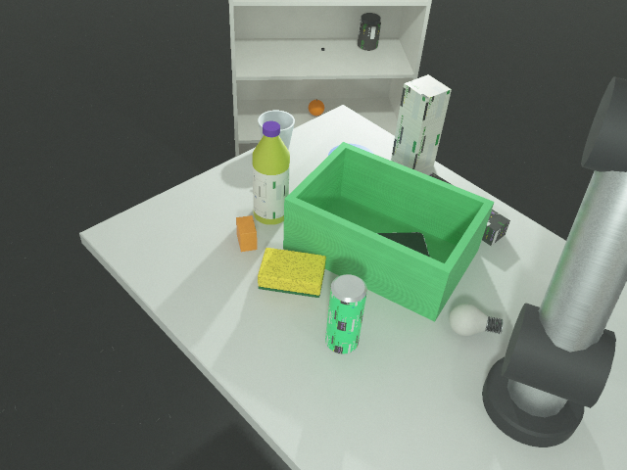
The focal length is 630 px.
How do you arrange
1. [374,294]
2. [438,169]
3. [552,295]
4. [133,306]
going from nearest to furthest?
[552,295] < [374,294] < [438,169] < [133,306]

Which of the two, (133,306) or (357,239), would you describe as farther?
(133,306)

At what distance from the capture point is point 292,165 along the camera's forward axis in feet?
4.347

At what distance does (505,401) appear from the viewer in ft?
2.966

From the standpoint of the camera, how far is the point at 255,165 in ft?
3.651

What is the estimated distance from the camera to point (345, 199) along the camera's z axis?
1.253 metres

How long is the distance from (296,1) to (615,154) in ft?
5.020

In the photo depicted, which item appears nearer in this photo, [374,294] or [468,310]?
[468,310]

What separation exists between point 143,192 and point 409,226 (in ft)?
5.276

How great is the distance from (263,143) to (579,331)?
0.585 metres

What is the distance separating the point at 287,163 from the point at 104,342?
119.7 cm

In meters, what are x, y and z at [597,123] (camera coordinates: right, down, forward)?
(0.327, -0.128, 0.732)

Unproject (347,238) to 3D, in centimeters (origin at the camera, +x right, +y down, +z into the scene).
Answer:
(5.6, 0.6, 104.0)

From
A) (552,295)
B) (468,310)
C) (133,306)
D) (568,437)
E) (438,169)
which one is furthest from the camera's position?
(133,306)

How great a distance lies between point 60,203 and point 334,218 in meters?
1.772

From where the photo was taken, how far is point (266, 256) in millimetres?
1086

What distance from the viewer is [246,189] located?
4.144 ft

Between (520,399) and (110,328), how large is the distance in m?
1.513

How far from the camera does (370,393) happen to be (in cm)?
94.3

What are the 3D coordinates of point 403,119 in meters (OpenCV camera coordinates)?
(0.180, -0.231, 1.273)

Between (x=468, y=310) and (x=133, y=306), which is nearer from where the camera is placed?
(x=468, y=310)

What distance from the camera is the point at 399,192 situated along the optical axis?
3.849 feet

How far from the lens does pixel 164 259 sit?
1115 mm
